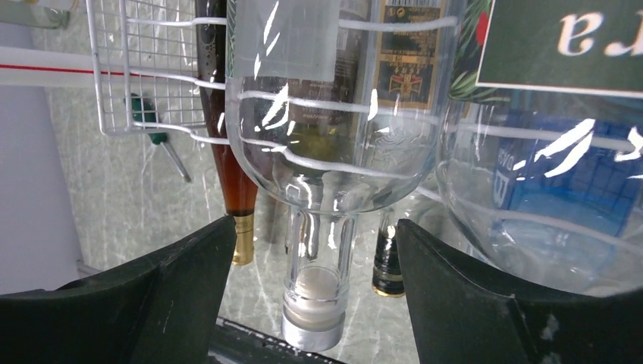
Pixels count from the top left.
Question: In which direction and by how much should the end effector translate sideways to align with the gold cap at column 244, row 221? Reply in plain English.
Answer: Measured sideways from the fingers, the position of the gold cap at column 244, row 221 is 8.3 centimetres left.

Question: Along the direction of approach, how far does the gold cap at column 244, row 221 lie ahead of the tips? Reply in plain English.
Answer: Counting only the direction the gripper points, the gold cap at column 244, row 221 is ahead of the jaw tips by 11.0 centimetres.

